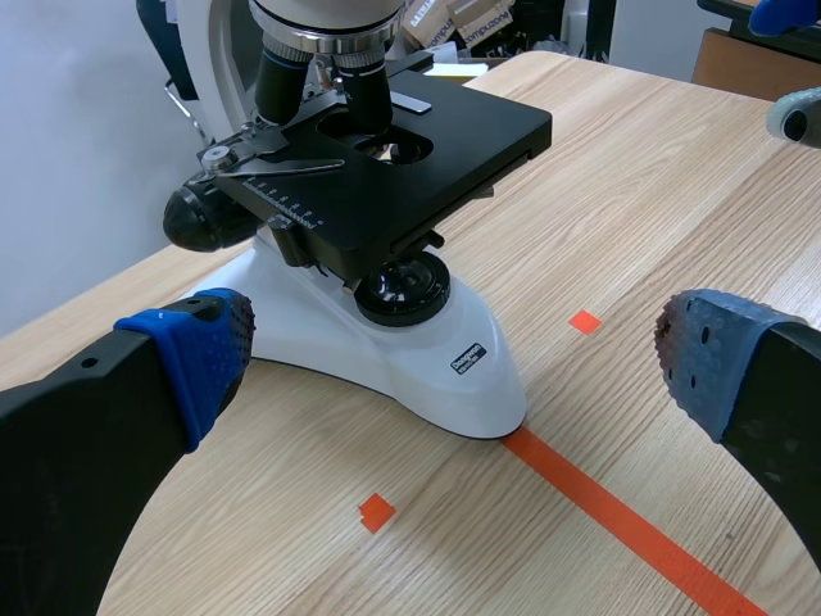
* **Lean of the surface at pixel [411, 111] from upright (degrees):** 85 degrees
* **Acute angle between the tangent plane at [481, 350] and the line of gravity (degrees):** 68 degrees
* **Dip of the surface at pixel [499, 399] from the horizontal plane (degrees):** 61 degrees
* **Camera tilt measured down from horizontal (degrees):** 46 degrees
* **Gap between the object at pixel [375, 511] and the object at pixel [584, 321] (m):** 0.195 meters
